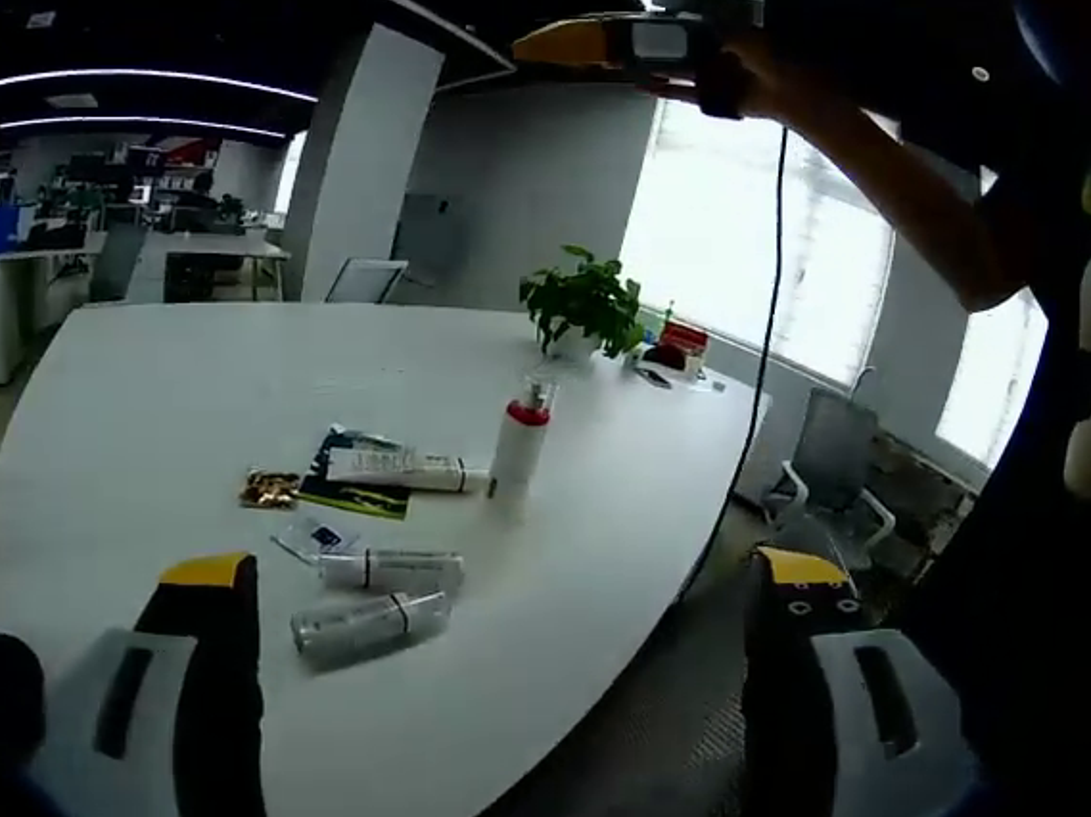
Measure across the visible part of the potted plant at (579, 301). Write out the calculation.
Physical span: about 37.0 cm
Opposite edges: (520, 301), (639, 301)
Span in pixels = 639 - 520 = 119 px
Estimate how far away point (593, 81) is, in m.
2.591
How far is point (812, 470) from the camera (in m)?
1.319
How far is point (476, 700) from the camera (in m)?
0.218
